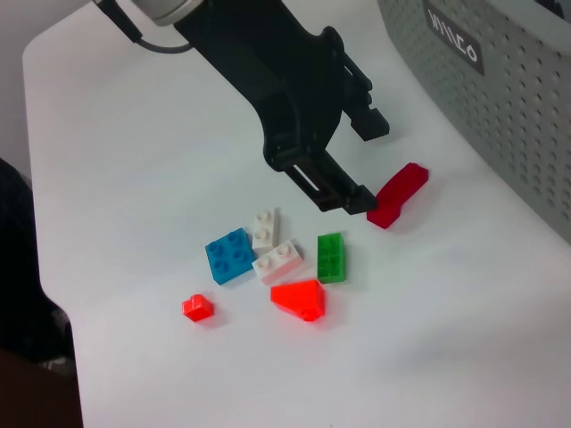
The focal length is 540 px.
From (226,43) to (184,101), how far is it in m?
0.285

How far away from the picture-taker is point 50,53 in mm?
645

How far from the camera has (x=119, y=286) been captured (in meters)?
0.418

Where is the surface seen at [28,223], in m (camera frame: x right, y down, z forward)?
(-0.578, 0.016, 1.205)

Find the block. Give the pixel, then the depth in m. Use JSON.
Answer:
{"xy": [399, 193], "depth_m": 0.351}

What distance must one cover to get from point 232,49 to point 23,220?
1113 millimetres

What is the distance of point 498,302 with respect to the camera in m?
0.303

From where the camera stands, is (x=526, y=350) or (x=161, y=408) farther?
(x=161, y=408)

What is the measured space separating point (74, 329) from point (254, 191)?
0.565 feet

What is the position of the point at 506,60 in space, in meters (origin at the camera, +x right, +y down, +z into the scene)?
(0.095, -0.069, 0.240)

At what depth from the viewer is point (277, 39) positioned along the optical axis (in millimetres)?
246

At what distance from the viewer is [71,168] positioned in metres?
0.518

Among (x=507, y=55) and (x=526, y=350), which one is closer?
(x=507, y=55)

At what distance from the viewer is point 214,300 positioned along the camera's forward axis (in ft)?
1.239

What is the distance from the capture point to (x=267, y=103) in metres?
0.261

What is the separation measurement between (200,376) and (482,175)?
223mm

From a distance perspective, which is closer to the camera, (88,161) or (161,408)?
(161,408)

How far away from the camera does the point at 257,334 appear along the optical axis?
35.1 cm
